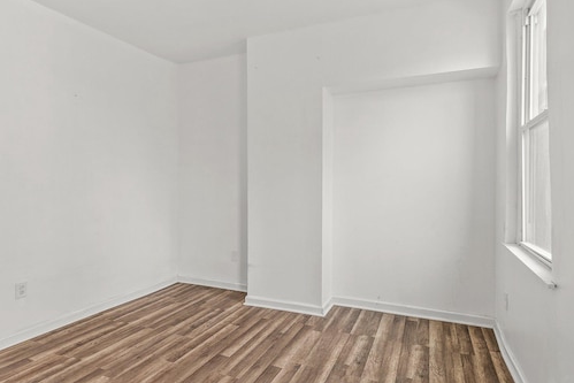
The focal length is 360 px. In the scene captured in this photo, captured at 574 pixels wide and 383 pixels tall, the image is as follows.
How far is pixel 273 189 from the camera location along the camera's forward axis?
3652mm

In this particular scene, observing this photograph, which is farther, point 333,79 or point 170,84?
point 170,84

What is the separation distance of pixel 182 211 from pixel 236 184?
0.84 metres

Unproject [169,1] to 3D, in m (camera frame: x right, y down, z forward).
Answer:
(-0.98, -1.58, 2.96)

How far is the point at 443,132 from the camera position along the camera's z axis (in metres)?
3.34

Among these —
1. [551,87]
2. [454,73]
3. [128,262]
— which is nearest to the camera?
[551,87]

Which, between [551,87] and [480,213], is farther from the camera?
[480,213]

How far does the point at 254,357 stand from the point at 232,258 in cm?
177

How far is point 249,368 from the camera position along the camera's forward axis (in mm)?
2435

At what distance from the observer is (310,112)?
137 inches

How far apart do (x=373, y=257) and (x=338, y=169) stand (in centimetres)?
92

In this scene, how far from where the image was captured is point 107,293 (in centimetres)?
354

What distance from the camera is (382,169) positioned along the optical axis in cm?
355

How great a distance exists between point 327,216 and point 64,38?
9.47 feet

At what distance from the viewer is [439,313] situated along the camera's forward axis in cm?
338

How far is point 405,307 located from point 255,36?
3.03 metres

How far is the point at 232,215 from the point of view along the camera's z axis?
4.28 meters

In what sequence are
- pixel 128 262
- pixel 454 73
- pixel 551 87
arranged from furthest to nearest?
pixel 128 262
pixel 454 73
pixel 551 87

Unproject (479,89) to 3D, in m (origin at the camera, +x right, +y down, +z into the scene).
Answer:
(1.64, -0.88, 3.21)

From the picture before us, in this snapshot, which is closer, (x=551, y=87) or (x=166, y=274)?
(x=551, y=87)

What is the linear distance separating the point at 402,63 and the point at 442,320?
7.52ft

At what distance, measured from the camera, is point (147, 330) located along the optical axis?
302 centimetres

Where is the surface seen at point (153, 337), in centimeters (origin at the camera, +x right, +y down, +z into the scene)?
(-108, 118, 289)
